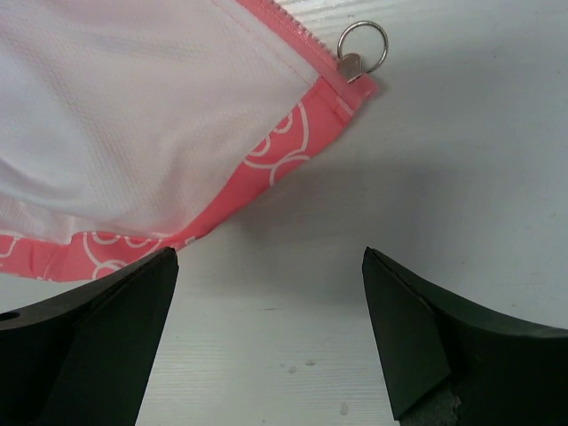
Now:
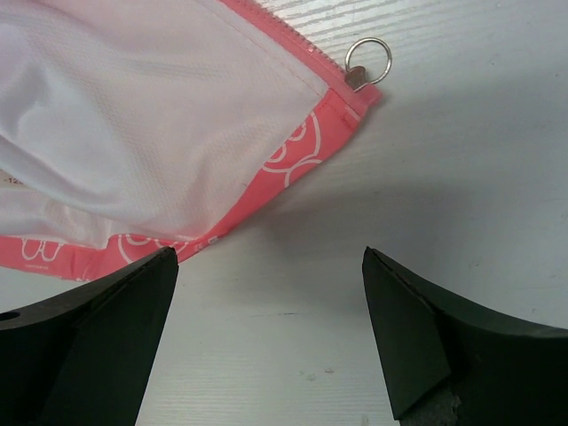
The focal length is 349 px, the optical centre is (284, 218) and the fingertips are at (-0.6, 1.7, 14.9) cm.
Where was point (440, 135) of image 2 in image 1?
[435, 130]
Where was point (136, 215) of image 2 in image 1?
[103, 211]
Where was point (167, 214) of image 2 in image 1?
[138, 210]
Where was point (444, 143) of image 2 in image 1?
[439, 138]
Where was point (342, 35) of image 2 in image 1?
[335, 16]
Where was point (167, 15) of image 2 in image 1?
out of view
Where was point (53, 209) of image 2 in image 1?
[5, 202]
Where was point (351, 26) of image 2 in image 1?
[345, 6]
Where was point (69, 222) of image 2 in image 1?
[25, 216]
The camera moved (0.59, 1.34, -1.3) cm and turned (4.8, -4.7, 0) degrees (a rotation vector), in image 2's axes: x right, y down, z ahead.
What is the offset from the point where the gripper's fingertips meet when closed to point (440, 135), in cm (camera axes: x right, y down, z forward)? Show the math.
In image 1: (435, 130)
Lens distortion: small
Without the rotation = (435, 130) rotated by (-4.8, 4.7, 0) degrees = (467, 158)
Shift in x = 467 - 440 = 27 px
Pixels from centre = 467 - 284 = 183 px
Depth = (focal length * move right - pixels from centre * move ahead) / shift = (349 * 0.59 - 183 * (-1.3)) / 27 = (205.91 - (-237.9)) / 27 = 443.81 / 27 = 16.4 cm
Right of the camera = (x - centre x) * depth / focal length = (440 - 284) * 16.4 / 349 = 7.3 cm
Down from the camera = (y - centre y) * depth / focal length = (135 - 218) * 16.4 / 349 = -3.9 cm
From the fingertips = (right, down, depth) - fingertips = (7.3, -3.9, 16.4) - (-0.6, 1.7, 14.9) = (7.9, -5.6, 1.5) cm
Between the fingers? no
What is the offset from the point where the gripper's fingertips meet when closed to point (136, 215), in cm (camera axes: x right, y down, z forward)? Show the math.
In image 1: (103, 211)
Lens distortion: small
Without the rotation = (103, 211) rotated by (-4.8, 4.7, 0) degrees = (138, 240)
Shift in y = 240 - 215 = 25 px
Pixels from centre = 240 - 218 = 22 px
Depth = (focal length * move down - pixels from centre * move ahead) / shift = (349 * 1.34 - 22 * (-1.3)) / 25 = (467.66 - (-28.6)) / 25 = 496.26 / 25 = 19.9 cm
Right of the camera = (x - centre x) * depth / focal length = (136 - 284) * 19.9 / 349 = -8.4 cm
Down from the camera = (y - centre y) * depth / focal length = (215 - 218) * 19.9 / 349 = -0.2 cm
From the fingertips = (right, down, depth) - fingertips = (-8.4, -0.2, 19.9) - (-0.6, 1.7, 14.9) = (-7.8, -1.9, 5.0) cm
Between the fingers? no
